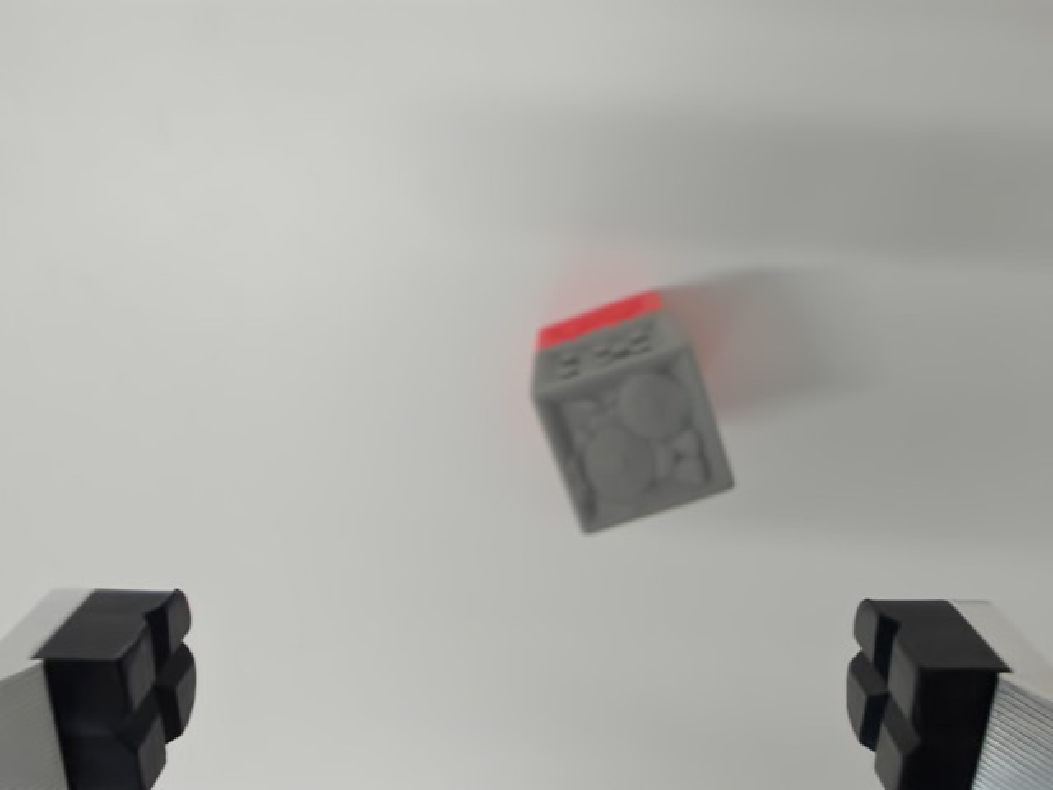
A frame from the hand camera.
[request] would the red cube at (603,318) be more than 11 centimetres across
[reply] No.
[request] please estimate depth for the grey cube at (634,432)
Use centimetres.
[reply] 27.5 centimetres.
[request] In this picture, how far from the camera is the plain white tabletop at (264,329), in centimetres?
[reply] 37.8 centimetres.
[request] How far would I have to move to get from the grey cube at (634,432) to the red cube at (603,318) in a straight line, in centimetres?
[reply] 8.8 centimetres.
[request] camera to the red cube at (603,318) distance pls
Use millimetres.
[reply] 351 millimetres.
